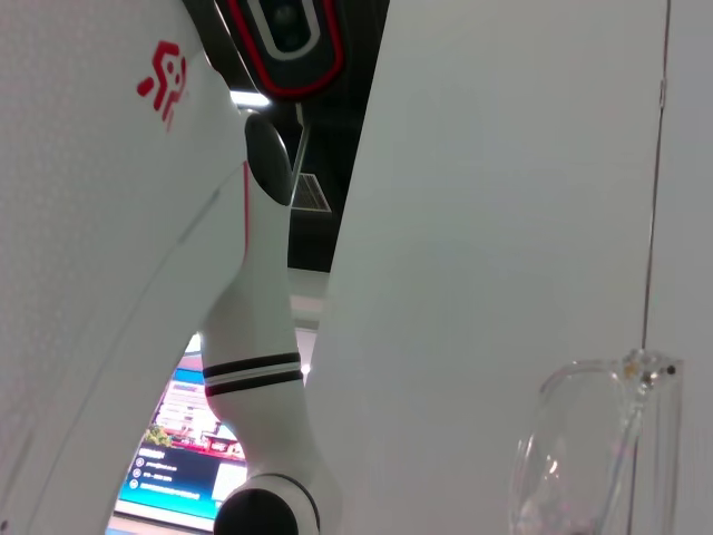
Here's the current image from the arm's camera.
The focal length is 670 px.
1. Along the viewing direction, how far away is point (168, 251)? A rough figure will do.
It's 0.30 metres away.
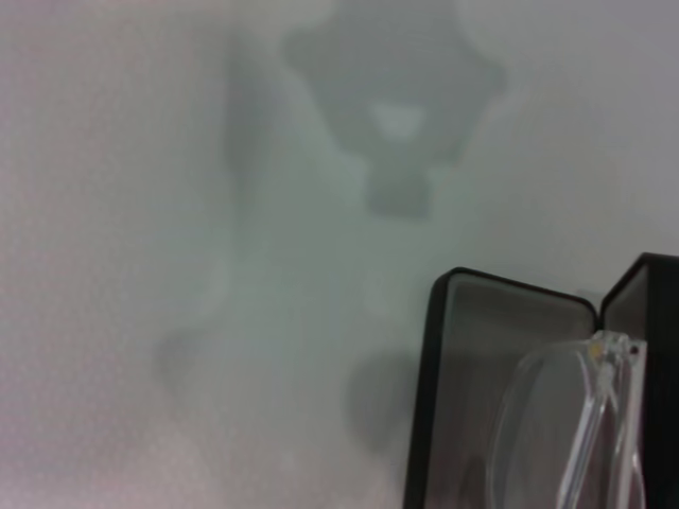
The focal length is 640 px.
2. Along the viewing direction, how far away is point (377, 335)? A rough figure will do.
It's 0.24 metres away.
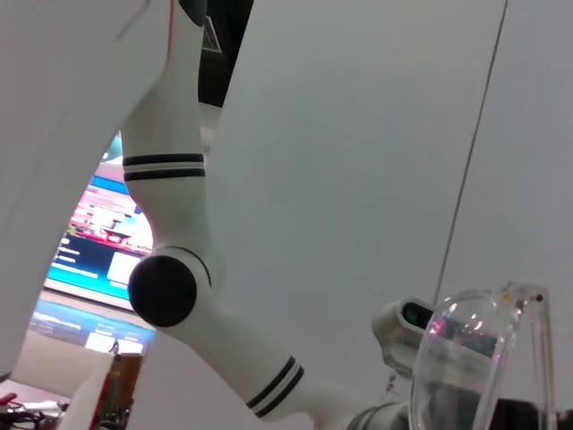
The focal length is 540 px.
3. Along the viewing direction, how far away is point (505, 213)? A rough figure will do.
It's 0.78 metres away.
